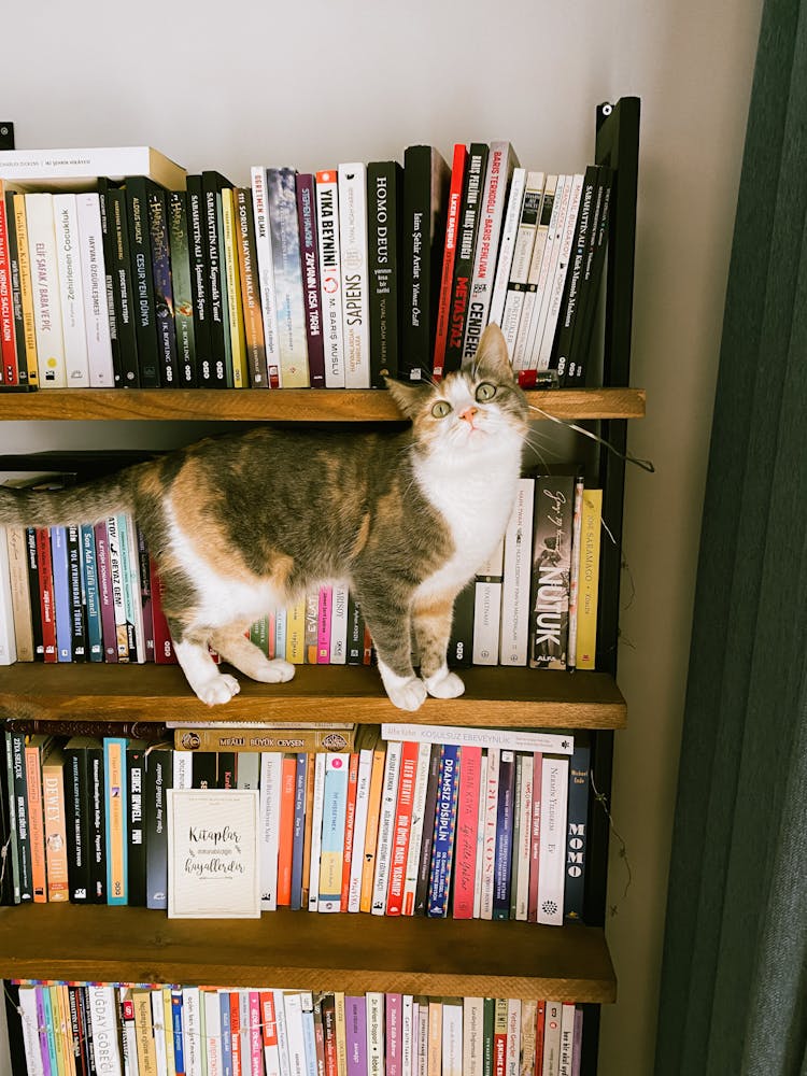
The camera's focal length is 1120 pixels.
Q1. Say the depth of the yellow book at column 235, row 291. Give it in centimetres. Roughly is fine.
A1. About 110cm from the camera.

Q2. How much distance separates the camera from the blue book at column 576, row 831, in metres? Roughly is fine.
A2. Approximately 1.18m.

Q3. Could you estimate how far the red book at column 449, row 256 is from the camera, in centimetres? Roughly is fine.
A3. It's 107cm away.

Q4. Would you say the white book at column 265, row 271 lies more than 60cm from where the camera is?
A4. Yes.

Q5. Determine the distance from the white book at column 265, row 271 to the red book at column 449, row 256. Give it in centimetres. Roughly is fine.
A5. Best guess: 18cm.

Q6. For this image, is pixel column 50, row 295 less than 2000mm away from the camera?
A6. Yes.

